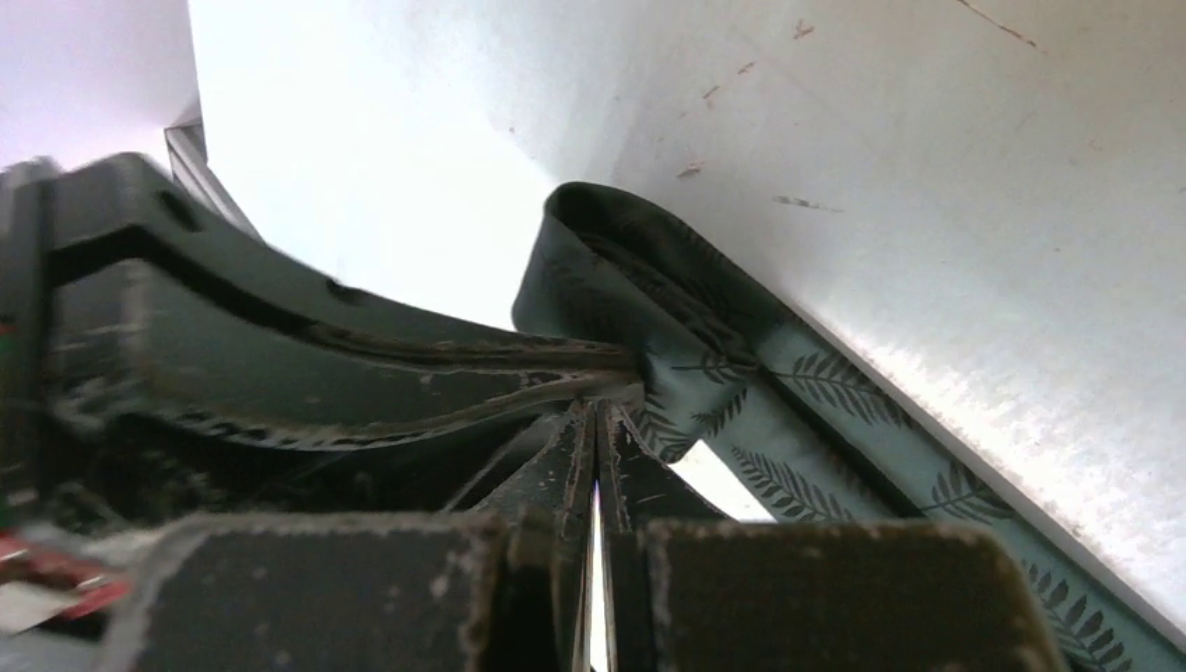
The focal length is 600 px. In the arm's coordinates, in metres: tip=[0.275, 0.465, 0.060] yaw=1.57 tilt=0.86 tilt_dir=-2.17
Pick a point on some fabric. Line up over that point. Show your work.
Fabric: pixel (755, 388)
Where the gripper would land: (637, 384)
Offset right in the picture ≈ 0.021 m
Offset up in the picture ≈ -0.004 m
Picture right, in the arm's axes = (cos(yaw), sin(yaw)) = (cos(1.57), sin(1.57)) = (0.001, 1.000)
Picture up, in the arm's axes = (-sin(yaw), cos(yaw)) = (-1.000, 0.001)
Move = offset right × picture right + offset up × picture up = 0.021 × (0.001, 1.000) + (-0.004) × (-1.000, 0.001) = (0.004, 0.021) m
Target = tip + move = (0.275, 0.465) + (0.004, 0.021) = (0.279, 0.486) m
Length of the move = √(0.004² + 0.021²) = 0.021 m
Lined up before moving (within 0.02 m)? 0.021 ≥ 0.02, so no
